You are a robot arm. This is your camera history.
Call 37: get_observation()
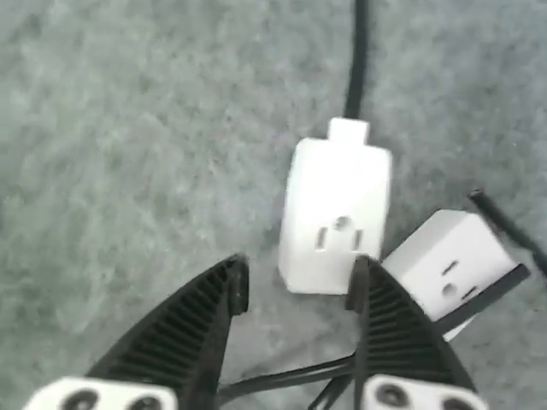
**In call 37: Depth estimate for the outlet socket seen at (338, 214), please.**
124 mm.

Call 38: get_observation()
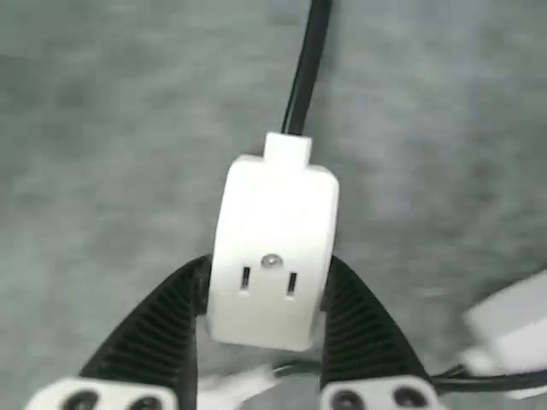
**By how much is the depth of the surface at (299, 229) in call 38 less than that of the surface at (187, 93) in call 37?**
24 mm.

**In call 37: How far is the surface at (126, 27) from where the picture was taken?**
123 mm.

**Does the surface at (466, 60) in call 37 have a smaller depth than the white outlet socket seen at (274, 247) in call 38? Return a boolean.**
False

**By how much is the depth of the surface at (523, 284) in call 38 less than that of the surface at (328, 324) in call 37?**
36 mm.

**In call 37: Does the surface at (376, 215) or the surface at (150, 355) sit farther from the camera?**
The surface at (376, 215).

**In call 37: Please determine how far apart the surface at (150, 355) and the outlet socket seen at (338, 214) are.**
68 mm.

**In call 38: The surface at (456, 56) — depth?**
107 mm.

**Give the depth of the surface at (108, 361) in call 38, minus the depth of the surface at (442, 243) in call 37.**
-49 mm.

